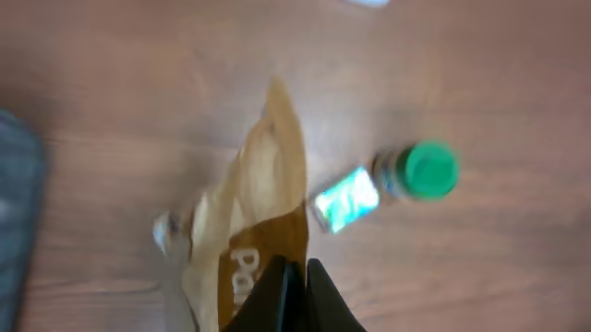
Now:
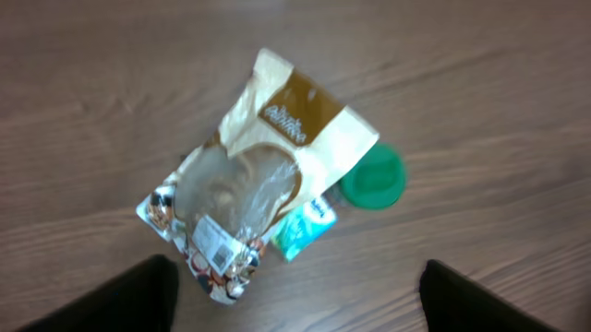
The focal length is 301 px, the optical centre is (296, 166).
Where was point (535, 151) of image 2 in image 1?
[555, 196]
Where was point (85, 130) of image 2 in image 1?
[183, 68]
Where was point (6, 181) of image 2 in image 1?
[106, 93]
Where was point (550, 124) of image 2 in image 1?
[573, 176]
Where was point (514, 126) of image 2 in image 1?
[543, 169]
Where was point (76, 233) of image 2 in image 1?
[151, 156]
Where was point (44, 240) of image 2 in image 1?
[123, 154]
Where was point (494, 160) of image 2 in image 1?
[519, 193]
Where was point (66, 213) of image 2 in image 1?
[147, 135]
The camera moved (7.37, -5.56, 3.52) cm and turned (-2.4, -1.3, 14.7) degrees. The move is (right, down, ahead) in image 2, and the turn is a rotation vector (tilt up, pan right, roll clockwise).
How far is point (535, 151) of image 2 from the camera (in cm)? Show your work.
Same point in image 1: (555, 196)
Lens distortion: small
With the camera's turn undone = (555, 196) rotated by (2.4, 1.3, -14.7) degrees = (565, 115)
Disparity in y = 115 - 151 = -36 px
Pixels from centre = 115 - 166 = -51 px
Depth = (focal length * move down - pixels from centre * move ahead) / disparity = (301 * (-5.56) - (-51) * 3.52) / (-36) = (-1673.56 - (-179.52)) / (-36) = -1494.04 / (-36) = 41.5 cm
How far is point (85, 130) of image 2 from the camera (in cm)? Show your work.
Same point in image 1: (183, 68)
Lens distortion: small
With the camera's turn undone = (183, 68) rotated by (2.4, 1.3, -14.7) degrees = (167, 86)
Disparity in x = 167 - 85 = 82 px
Pixels from centre = 167 - 296 = -129 px
Depth = (focal length * move right - pixels from centre * move ahead) / disparity = (301 * 7.37 - (-129) * 3.52) / 82 = (2218.37 - (-454.08)) / 82 = 2672.45 / 82 = 32.6 cm
